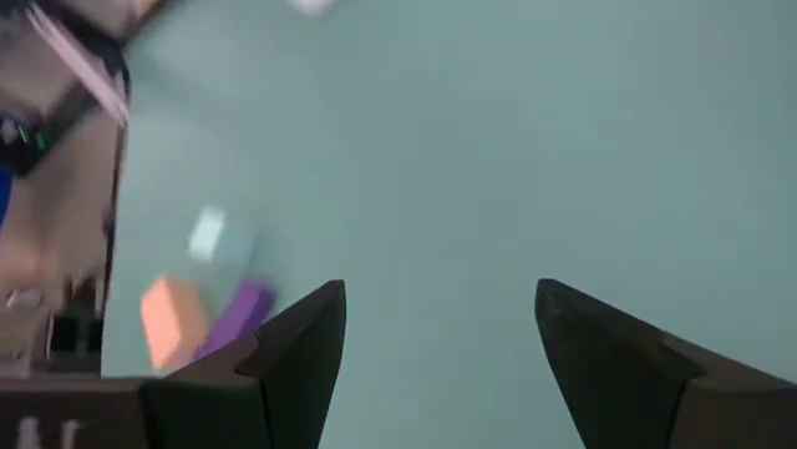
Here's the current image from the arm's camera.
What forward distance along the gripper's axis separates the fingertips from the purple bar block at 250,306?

12cm

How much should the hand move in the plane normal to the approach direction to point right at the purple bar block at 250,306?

left by 10cm; down by 8cm

